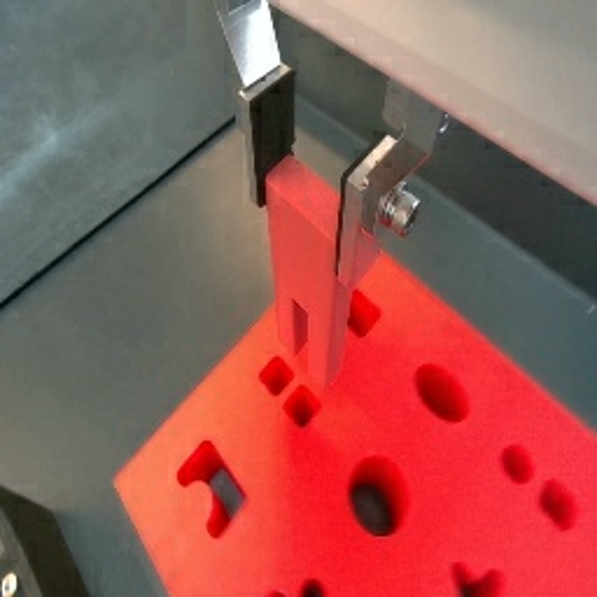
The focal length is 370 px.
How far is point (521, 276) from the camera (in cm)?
34.2
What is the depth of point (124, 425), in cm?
29.4
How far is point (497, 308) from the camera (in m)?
0.328
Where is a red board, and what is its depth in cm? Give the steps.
Pixel: (488, 483)
Edges: (164, 426), (581, 426)
Span in pixels = 581 - 164 = 417 px
Real span ≈ 26.9 cm
Depth = focal length * real span / span in pixels = 370 * 26.9 / 417 = 23.9 cm
